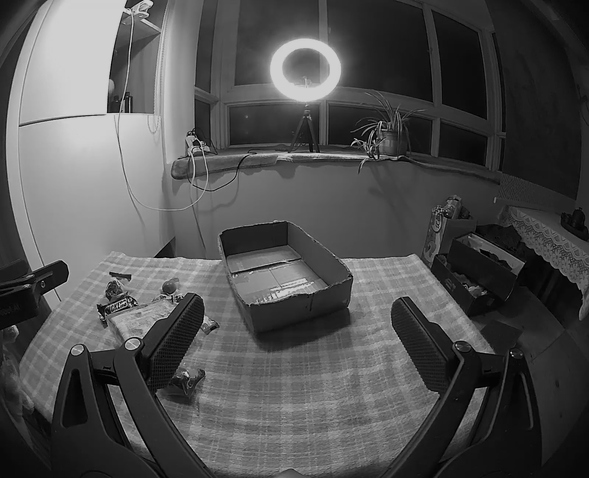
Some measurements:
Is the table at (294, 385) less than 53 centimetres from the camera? Yes.
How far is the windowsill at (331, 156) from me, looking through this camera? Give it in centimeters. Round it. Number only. 77
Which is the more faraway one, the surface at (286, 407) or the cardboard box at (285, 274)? cardboard box at (285, 274)
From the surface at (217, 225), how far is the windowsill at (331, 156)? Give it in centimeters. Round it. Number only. 51
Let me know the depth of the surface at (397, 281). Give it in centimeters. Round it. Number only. 40
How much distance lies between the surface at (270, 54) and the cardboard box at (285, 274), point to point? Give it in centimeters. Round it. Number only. 152
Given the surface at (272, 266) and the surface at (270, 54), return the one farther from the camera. surface at (270, 54)
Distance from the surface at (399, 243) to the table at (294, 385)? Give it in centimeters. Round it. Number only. 83
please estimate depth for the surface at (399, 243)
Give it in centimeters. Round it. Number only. 90
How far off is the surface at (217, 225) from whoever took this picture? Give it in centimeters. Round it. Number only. 87
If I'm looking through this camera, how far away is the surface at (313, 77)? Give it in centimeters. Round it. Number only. 73
